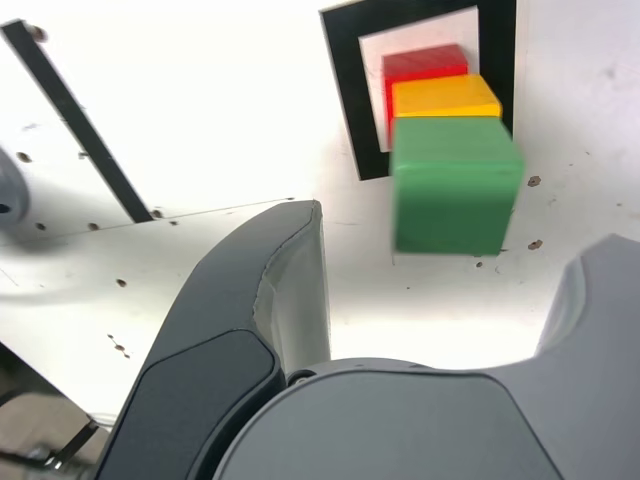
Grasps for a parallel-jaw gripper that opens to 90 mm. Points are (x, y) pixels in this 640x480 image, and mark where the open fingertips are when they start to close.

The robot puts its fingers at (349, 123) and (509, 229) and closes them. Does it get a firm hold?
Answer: Yes

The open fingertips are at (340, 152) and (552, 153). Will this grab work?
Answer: Yes

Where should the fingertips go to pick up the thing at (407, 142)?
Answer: [[361, 175], [529, 159]]

